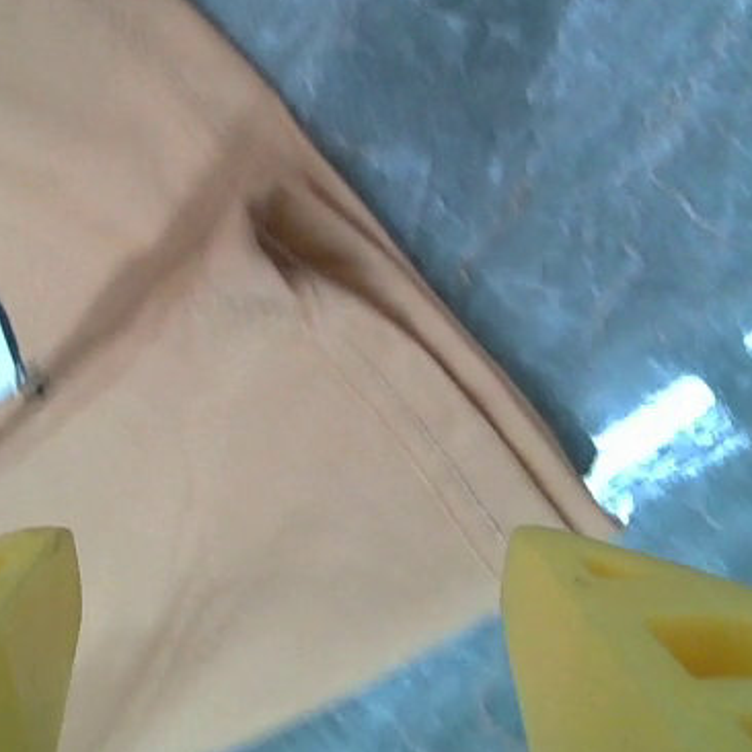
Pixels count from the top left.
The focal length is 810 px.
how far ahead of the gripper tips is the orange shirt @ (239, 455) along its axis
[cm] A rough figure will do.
7cm
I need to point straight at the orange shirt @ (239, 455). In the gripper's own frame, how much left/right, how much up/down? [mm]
Left: 11mm, down: 43mm
